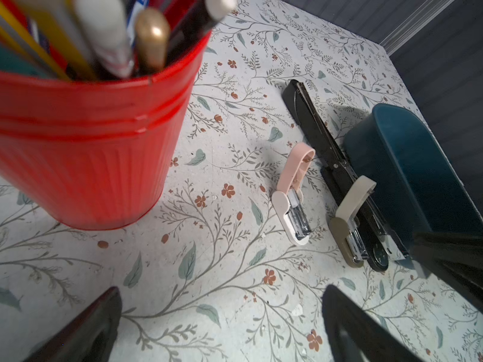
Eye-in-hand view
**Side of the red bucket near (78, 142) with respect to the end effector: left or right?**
Left!

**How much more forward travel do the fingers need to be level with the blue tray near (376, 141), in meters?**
About 0.23 meters.

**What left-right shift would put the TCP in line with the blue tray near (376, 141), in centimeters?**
Something like 23 centimeters to the right.

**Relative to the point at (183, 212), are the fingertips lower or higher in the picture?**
In the picture, the fingertips appear lower than the point at (183, 212).

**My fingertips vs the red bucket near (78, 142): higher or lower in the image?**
The fingertips are lower in the image.

